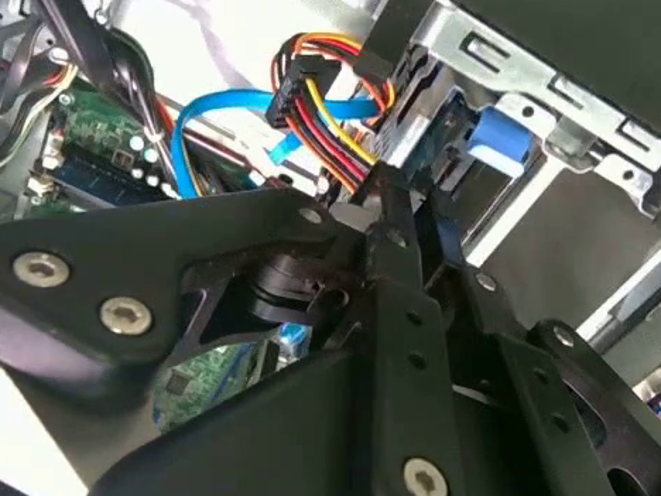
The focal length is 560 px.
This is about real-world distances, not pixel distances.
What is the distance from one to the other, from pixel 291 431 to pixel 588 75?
0.106m

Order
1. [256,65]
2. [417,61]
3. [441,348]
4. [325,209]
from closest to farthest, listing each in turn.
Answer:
[441,348] → [325,209] → [417,61] → [256,65]

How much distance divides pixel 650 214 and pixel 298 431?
133 mm

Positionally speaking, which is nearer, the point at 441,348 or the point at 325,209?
the point at 441,348

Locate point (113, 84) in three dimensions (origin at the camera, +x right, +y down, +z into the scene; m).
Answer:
(-0.087, -0.066, 0.230)

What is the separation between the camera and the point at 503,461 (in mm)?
80

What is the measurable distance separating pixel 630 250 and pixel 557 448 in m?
0.125

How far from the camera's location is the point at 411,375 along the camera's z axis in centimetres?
7.7

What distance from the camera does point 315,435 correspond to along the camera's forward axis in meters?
0.071

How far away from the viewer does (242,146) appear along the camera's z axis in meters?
0.267

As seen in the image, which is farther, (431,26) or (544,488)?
(431,26)

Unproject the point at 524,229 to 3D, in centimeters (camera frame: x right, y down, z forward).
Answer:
(10.1, -1.0, 28.5)

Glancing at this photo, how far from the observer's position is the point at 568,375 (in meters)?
0.108

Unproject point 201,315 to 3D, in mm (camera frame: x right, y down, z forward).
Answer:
(-22, 11, 97)

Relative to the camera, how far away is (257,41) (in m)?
0.301

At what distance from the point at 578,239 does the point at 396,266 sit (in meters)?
0.154

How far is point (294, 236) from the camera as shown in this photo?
0.106 m

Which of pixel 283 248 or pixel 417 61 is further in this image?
pixel 417 61

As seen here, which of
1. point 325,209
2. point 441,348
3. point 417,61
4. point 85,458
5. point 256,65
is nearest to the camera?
point 85,458

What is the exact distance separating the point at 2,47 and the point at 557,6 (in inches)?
8.69

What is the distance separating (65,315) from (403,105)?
0.160 m

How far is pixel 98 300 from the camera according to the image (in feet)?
0.232

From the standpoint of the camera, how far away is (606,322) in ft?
0.561
